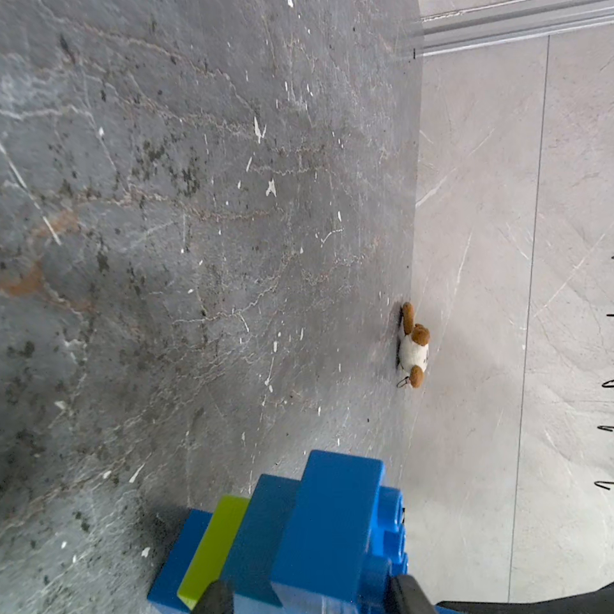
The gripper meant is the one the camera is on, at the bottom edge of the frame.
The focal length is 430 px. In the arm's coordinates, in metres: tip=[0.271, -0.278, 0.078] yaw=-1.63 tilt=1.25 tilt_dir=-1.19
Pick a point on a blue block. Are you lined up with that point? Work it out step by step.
Blue block: pixel (164, 600)
Going straight down, the gripper lands at: (310, 606)
Gap right in the picture ~ 0.024 m (measured in the arm's xy plane; from this camera angle, the point appears left of the landing spot)
Gap up in the picture ~ -0.024 m
Picture right, in the arm's axes = (cos(yaw), sin(yaw)) = (cos(-1.63), sin(-1.63)) = (-0.059, -0.998)
Picture up, in the arm's axes = (-sin(yaw), cos(yaw)) = (0.998, -0.059)
Move = gap right * picture right + gap up * picture up = 0.024 * (-0.059, -0.998) + (-0.024) * (0.998, -0.059) = (-0.025, -0.023) m
New position = tip + move = (0.271, -0.278) + (-0.025, -0.023) = (0.246, -0.301) m
Distance to move = sqrt((-0.025)**2 + (-0.023)**2) = 0.034 m
Lined up (within 0.02 m)? 0.034 >= 0.02, so no
